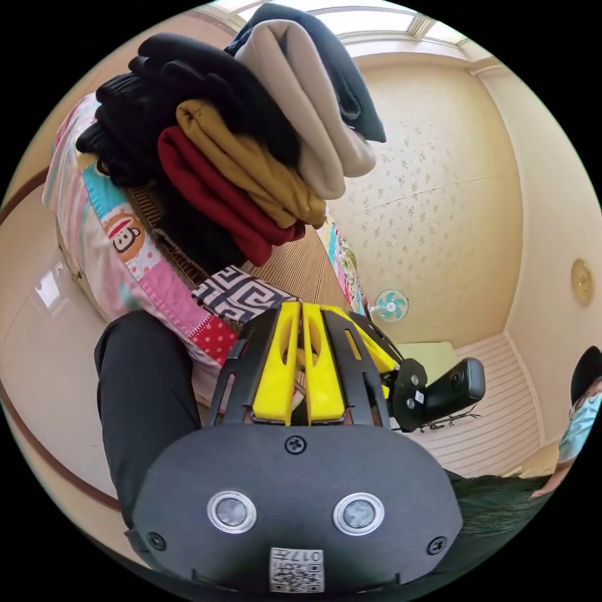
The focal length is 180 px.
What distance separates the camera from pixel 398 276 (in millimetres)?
1978

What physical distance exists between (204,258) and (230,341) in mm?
170

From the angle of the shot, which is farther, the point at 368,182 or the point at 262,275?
the point at 368,182

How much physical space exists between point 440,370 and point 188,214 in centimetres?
312.6

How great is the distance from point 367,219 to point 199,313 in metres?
1.865

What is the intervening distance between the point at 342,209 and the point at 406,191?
710 mm

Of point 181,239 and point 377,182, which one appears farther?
point 377,182

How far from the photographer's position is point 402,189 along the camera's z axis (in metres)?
1.387

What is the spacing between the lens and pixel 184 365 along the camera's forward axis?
0.944 ft

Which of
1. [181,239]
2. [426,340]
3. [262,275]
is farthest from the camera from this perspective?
[426,340]

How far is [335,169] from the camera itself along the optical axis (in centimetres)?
18.8

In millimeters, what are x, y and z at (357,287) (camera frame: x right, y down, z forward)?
(571, -212, 1867)

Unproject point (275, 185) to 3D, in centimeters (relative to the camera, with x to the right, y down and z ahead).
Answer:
(-3.8, -15.9, 19.8)

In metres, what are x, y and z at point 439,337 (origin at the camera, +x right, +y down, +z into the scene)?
(2.260, 0.511, 2.422)

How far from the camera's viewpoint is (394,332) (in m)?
2.553

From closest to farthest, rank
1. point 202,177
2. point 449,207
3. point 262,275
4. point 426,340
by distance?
point 202,177 < point 262,275 < point 449,207 < point 426,340

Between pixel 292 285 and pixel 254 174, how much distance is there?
460 mm

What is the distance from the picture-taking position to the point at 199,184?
18.4 cm

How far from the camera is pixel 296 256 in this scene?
2.371 feet

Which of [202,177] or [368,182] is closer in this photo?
[202,177]

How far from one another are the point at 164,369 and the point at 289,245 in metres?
0.604

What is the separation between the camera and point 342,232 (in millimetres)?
1801

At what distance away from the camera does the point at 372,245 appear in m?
1.823
